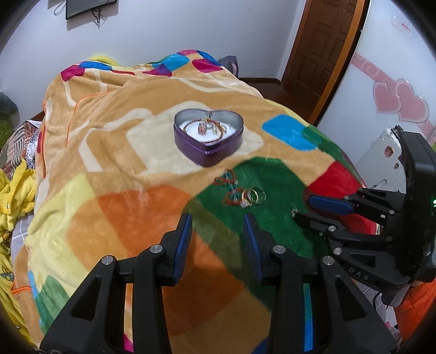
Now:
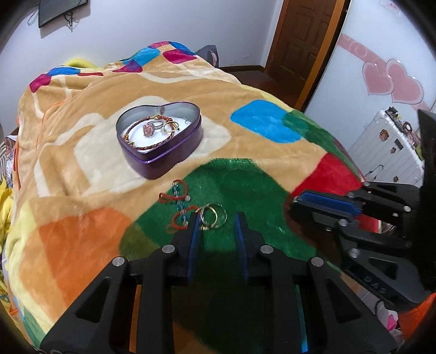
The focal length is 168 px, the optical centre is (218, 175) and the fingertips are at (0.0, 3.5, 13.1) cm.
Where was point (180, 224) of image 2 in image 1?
[232, 200]
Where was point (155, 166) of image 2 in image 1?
[210, 157]
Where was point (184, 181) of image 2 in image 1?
[233, 170]
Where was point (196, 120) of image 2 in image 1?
[241, 126]
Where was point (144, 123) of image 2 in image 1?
[197, 123]
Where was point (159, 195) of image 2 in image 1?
[214, 178]
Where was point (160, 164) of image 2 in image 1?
[213, 156]
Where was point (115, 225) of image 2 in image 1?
[176, 199]
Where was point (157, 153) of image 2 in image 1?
[213, 147]
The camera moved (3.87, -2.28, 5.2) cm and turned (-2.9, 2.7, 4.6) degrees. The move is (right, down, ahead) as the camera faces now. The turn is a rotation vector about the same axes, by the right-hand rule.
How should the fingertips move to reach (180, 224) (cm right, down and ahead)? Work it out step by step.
Match in image 1: (232, 200)
Lens distortion: small
Without the rotation = (232, 200) rotated by (2.9, -2.7, -4.6) degrees = (226, 190)
Shift in x = 226 − 180 = 46 px
Pixels from centre = 226 − 218 = 8 px
Depth = (focal length × move right − pixels from centre × move ahead) ÷ shift = (168 × 3.87 − 8 × 5.2) ÷ 46 = (650.16 − 41.6) ÷ 46 = 608.56 ÷ 46 = 13.2 cm
Right of the camera ≈ -3.2 cm
Down from the camera ≈ 4.1 cm
Offset = (right, down, depth) − fingertips = (-3.2, 4.1, 13.2) − (0.0, 3.5, 13.1) = (-3.2, 0.6, 0.1) cm
Between the fingers? maybe
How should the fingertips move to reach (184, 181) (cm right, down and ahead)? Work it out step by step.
Match in image 1: (233, 170)
Lens distortion: small
Without the rotation = (233, 170) rotated by (2.9, -2.7, -4.6) degrees = (224, 161)
Shift in x = 224 − 184 = 40 px
Pixels from centre = 224 − 218 = 6 px
Depth = (focal length × move right − pixels from centre × move ahead) ÷ shift = (168 × 3.87 − 6 × 5.2) ÷ 40 = (650.16 − 31.2) ÷ 40 = 618.96 ÷ 40 = 15.5 cm
Right of the camera = (x − centre x) × depth ÷ focal length = (184 − 218) × 15.5 ÷ 168 = -3.1 cm
Down from the camera = (y − centre y) × depth ÷ focal length = (181 − 175) × 15.5 ÷ 168 = 0.6 cm
Offset = (right, down, depth) − fingertips = (-3.1, 0.6, 15.5) − (0.0, 3.5, 13.1) = (-3.1, -2.9, 2.4) cm
Between the fingers? no
